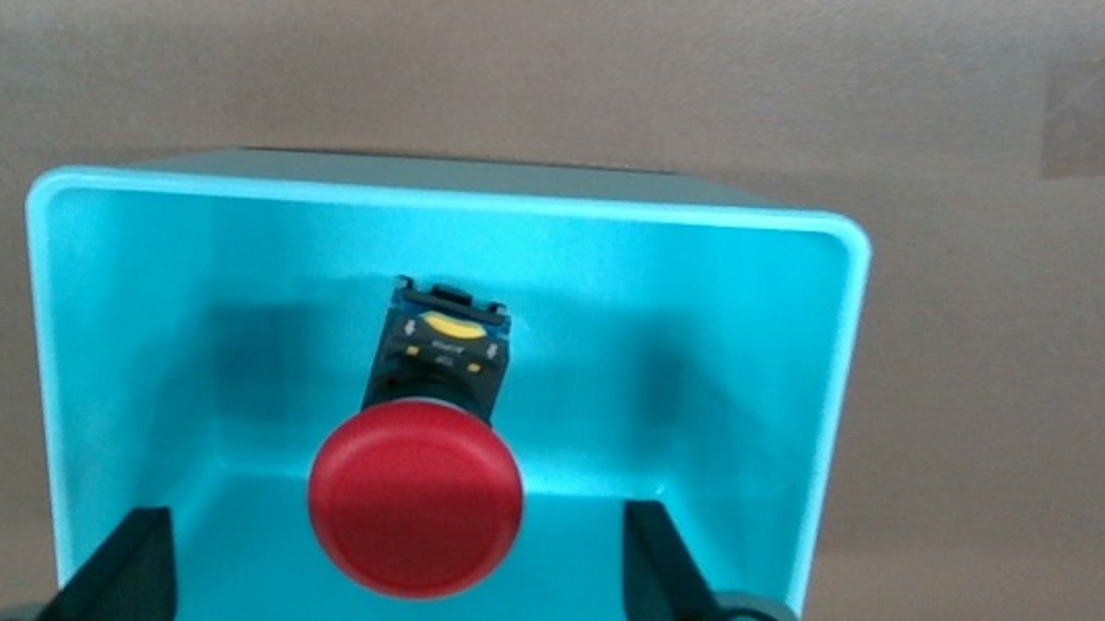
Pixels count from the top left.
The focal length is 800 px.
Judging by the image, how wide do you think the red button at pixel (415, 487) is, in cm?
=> Approximately 3.8 centimetres
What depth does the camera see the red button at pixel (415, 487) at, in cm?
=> Approximately 13.9 centimetres
